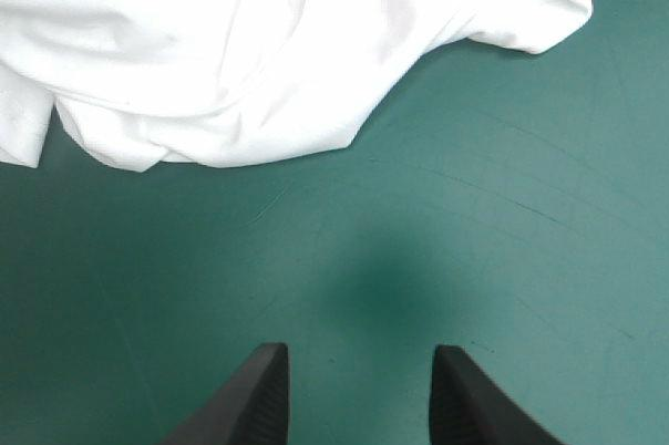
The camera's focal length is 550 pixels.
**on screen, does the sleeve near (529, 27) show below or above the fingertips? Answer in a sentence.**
The sleeve near (529, 27) appears above the fingertips in the photo.

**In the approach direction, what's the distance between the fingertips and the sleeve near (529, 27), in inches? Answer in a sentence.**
In the gripper's forward direction, the gap from the tips to the sleeve near (529, 27) measures 6.3 inches.

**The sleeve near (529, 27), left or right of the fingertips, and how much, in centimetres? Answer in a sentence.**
To line the gripper up with the sleeve near (529, 27), it needs to move 7.7 centimetres right.

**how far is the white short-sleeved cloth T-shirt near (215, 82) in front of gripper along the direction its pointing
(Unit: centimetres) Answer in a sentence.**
The axial distance from the jaws to the white short-sleeved cloth T-shirt near (215, 82) is 15.4 centimetres.

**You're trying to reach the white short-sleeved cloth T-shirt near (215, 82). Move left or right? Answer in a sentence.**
To grasp the white short-sleeved cloth T-shirt near (215, 82), the jaws have to slide left.

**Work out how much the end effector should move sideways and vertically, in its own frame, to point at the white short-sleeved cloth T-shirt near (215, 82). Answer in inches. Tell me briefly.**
It's 2.5 inches left and 2.1 inches up.

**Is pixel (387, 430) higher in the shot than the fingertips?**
No.

